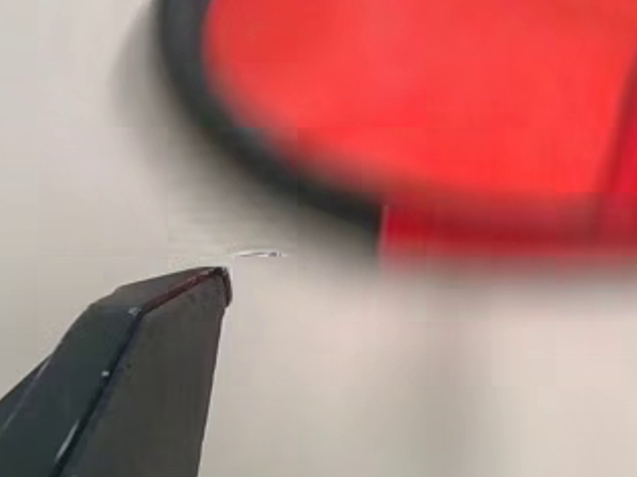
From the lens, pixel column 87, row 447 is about 7 cm away.
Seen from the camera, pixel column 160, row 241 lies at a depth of 22 cm.
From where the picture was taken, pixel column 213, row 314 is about 10 cm away.
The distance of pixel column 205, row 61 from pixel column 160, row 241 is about 6 cm.
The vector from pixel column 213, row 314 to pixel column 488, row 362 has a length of 11 cm.
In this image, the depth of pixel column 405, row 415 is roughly 19 cm.
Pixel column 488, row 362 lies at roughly 19 cm from the camera.
